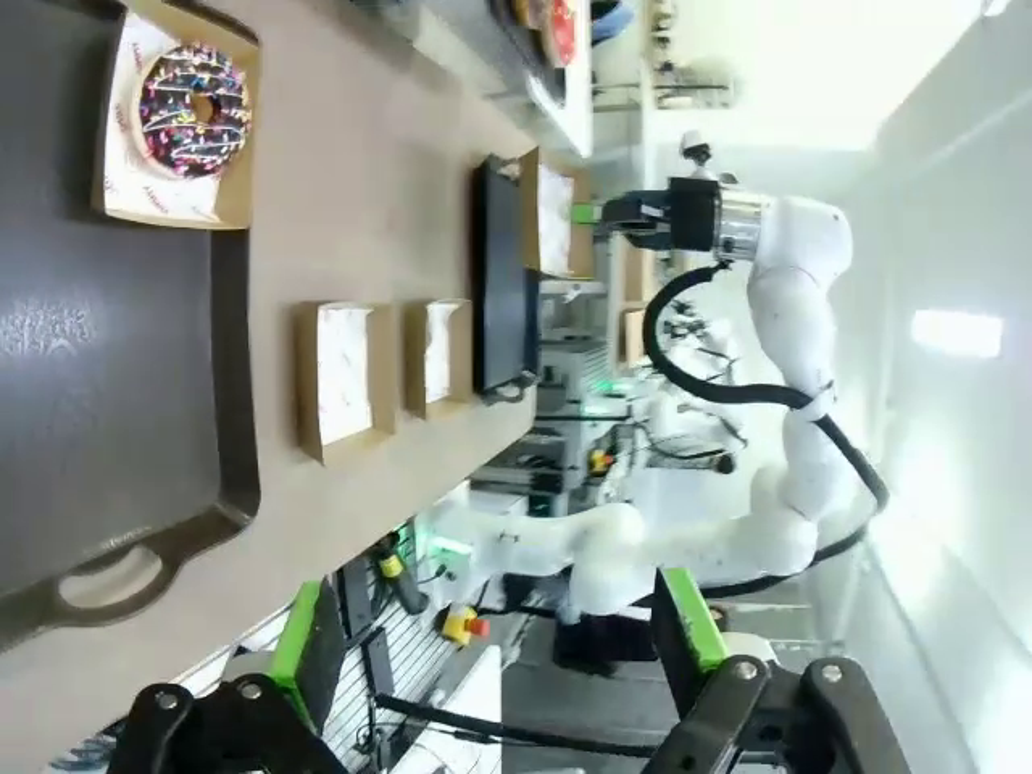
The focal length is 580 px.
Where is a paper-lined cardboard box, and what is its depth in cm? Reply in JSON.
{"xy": [345, 339], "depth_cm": 56.7}
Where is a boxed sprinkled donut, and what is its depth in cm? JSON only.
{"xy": [178, 124], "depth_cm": 29.5}
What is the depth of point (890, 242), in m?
3.315
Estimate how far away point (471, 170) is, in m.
0.824
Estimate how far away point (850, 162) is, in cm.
378.5
